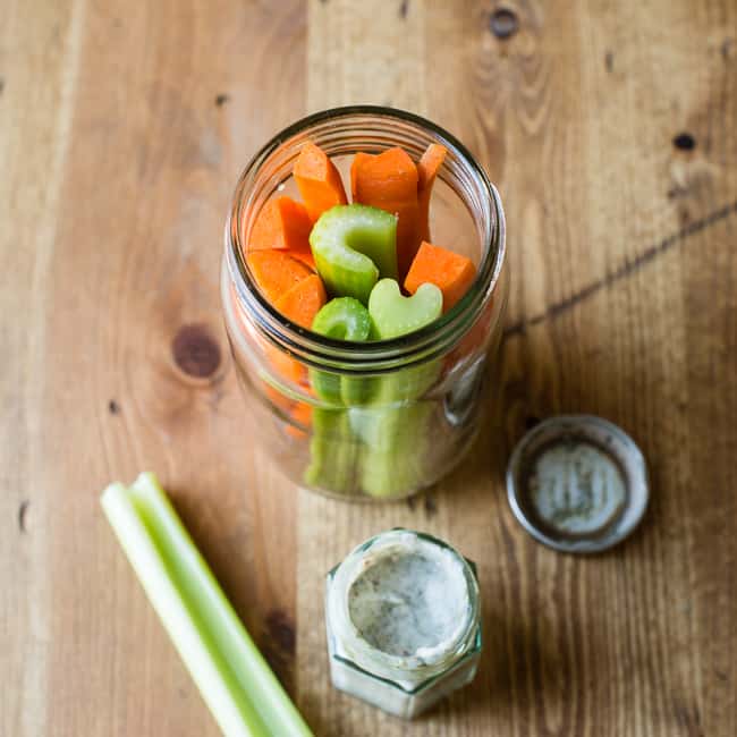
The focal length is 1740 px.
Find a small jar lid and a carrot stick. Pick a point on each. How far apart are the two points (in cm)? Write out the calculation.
Small jar lid: pixel (577, 483), depth ≈ 70.4 cm
Carrot stick: pixel (391, 195), depth ≈ 61.8 cm
Offset in the image plane ≈ 13.2 cm
Depth offset = 70.4 - 61.8 = 8.6 cm
Total distance = √(offset in the image plane² + depth offset²) = √(13.2² + 8.6²) = 15.8 cm
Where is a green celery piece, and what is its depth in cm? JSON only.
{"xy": [397, 397], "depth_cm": 62.2}
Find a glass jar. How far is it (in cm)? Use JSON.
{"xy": [371, 381], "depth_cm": 60.6}
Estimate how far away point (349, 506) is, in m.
0.697
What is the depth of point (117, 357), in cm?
71.6
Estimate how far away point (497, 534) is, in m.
0.693
